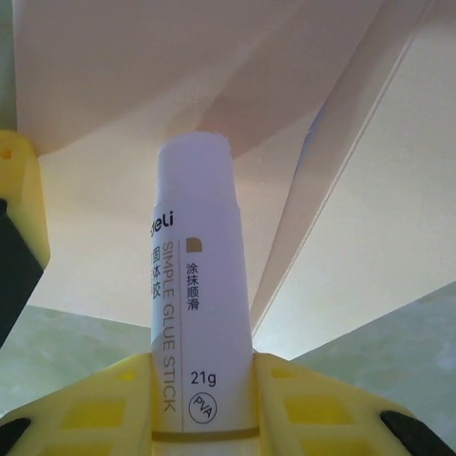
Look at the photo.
The width of the smooth white cylindrical glue stick at pixel [204, 394] is 2.4 cm.
The overall length of the smooth white cylindrical glue stick at pixel [204, 394] works out to 7.5 cm.
The distance between the lens and the smooth white cylindrical glue stick at pixel [204, 394] is 7.7 cm.
